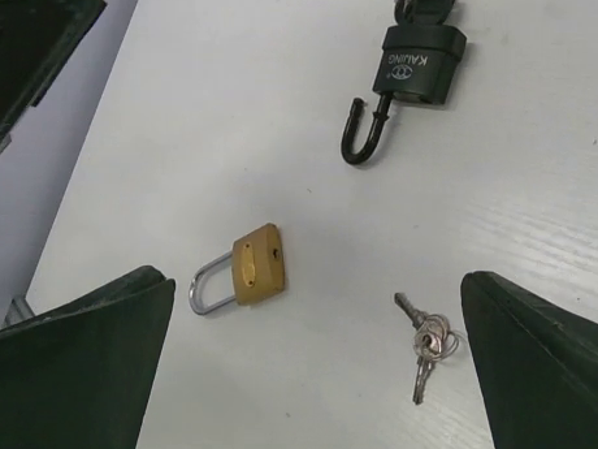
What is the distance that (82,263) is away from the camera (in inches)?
26.47

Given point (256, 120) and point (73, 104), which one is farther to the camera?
point (73, 104)

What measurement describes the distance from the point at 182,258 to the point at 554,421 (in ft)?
1.48

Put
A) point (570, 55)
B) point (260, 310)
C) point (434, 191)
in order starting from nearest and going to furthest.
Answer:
point (570, 55)
point (434, 191)
point (260, 310)

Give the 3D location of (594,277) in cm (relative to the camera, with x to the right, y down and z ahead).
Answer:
(14.9, 2.7, 25.0)

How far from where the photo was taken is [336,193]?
38.9cm

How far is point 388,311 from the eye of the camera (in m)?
0.33

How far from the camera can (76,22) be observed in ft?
0.69

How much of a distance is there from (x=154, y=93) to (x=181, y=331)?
0.32 m

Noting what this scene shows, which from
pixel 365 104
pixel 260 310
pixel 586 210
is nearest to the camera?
pixel 586 210

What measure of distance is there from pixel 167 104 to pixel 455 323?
455 mm

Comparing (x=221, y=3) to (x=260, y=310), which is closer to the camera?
(x=260, y=310)

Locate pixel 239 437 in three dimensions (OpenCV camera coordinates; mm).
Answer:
(-45, 164, 399)

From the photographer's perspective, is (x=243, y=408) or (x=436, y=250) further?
(x=243, y=408)

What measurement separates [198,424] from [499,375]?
1.211 feet

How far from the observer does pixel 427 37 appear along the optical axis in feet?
1.07

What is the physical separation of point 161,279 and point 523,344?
9.5 centimetres

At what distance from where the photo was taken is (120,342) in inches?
4.51

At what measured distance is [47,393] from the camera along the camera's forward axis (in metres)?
0.09

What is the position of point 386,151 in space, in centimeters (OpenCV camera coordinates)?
(6.3, -5.2, 36.3)

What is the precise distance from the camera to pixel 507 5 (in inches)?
12.63

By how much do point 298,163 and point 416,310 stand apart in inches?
6.68

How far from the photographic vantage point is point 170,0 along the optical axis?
0.69 meters
